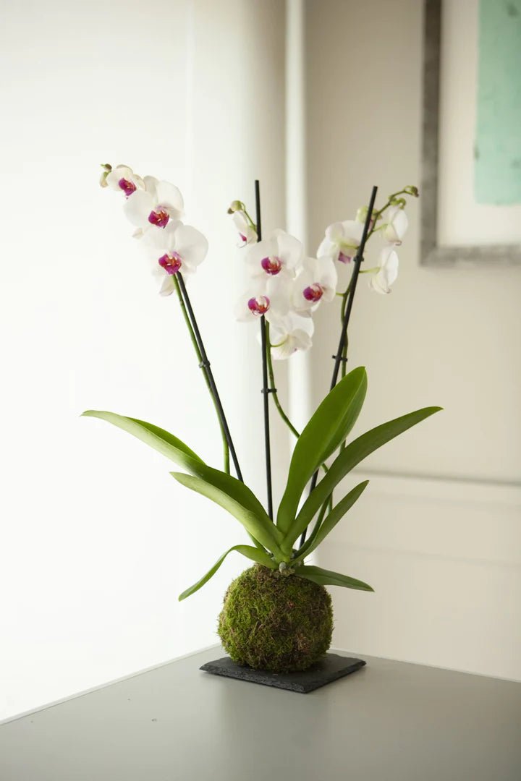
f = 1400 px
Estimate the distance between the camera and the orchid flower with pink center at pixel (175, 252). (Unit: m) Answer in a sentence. The camera is 1.57 m from the orchid flower with pink center at pixel (175, 252).
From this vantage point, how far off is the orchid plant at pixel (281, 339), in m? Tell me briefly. Estimated at 1.64 m.
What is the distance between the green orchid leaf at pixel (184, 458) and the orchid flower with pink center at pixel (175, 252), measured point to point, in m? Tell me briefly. Around 0.23 m.
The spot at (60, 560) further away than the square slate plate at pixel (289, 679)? Yes.
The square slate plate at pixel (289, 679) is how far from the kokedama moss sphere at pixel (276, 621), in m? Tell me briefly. 0.07 m or so.
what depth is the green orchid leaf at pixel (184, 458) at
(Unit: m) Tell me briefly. It's roughly 1.56 m from the lens.
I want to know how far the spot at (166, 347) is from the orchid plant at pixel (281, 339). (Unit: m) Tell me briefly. Around 0.53 m, point to point.
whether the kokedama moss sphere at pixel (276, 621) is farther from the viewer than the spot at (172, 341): No.
